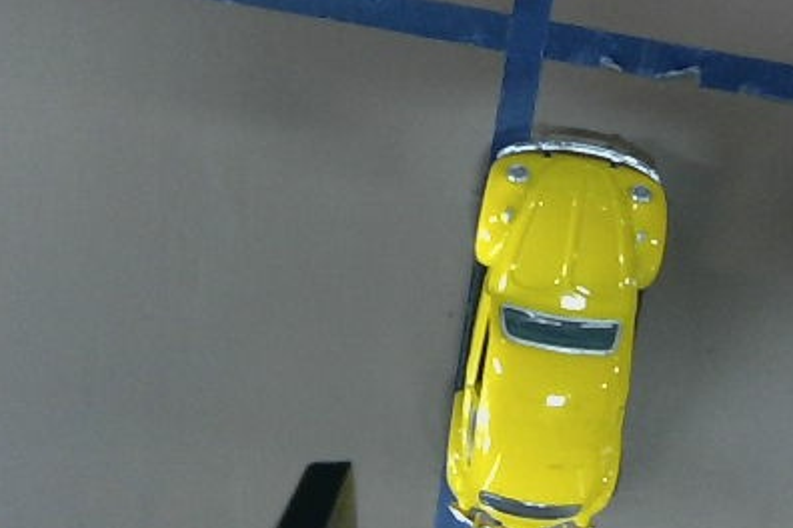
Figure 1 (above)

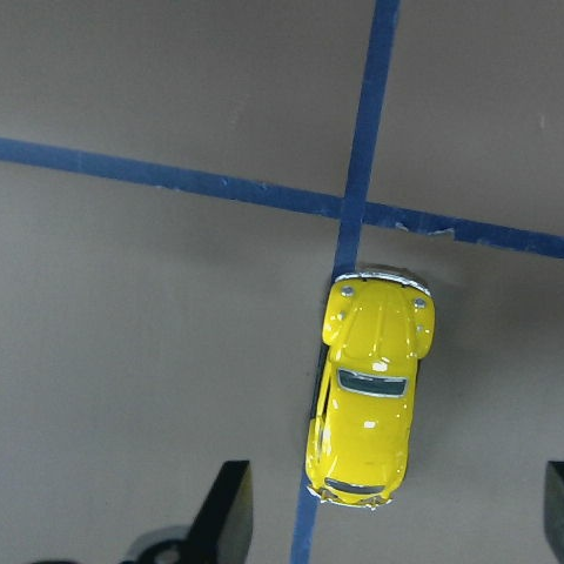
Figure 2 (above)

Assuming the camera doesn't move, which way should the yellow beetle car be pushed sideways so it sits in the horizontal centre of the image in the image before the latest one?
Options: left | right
left

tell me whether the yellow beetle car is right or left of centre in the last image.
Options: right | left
right

